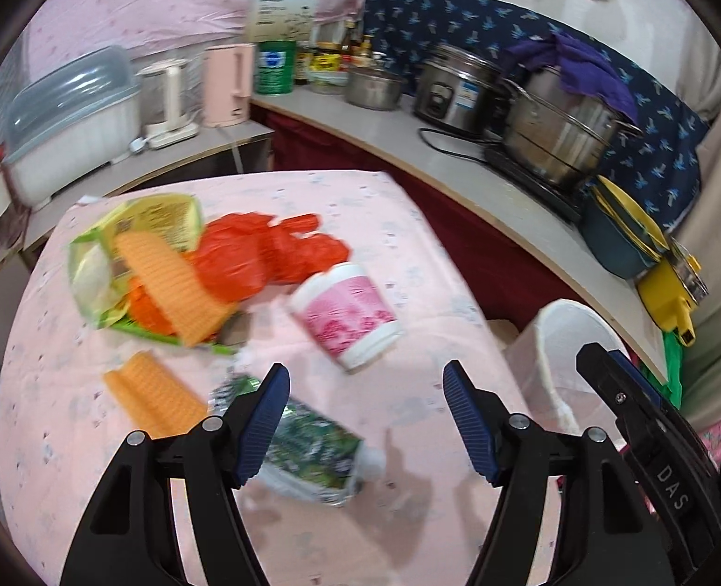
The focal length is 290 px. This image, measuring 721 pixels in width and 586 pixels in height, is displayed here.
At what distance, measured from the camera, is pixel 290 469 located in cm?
16.8

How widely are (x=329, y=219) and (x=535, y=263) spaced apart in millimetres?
414

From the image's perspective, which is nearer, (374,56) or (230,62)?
(230,62)

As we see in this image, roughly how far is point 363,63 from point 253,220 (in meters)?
1.012

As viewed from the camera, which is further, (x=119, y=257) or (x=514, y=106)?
(x=514, y=106)

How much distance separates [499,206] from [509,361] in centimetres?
28.7

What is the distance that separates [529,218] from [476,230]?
130mm

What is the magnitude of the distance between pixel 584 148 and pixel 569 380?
1.620 feet

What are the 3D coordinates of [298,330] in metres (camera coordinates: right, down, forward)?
(-0.061, 0.037, 0.278)

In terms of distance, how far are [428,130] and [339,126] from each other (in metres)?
0.252

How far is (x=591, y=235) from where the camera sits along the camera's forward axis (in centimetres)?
46.8

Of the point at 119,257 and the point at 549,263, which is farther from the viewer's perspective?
the point at 549,263

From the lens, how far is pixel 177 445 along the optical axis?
0.067 m

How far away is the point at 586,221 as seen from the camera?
483 mm

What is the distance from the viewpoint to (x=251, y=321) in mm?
275

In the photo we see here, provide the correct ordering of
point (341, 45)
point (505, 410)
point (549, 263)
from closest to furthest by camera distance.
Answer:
point (505, 410) < point (549, 263) < point (341, 45)

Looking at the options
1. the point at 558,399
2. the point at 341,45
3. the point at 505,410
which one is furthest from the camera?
the point at 341,45

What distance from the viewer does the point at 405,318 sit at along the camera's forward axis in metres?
0.310

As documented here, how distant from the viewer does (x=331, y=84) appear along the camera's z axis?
0.730 metres

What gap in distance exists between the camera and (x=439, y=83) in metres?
0.617

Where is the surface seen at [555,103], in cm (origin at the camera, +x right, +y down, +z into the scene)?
(40.9, -39.8, 39.9)

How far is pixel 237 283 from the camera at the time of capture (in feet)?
0.664

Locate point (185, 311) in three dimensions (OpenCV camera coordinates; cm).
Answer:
(-14.4, 1.6, 20.4)
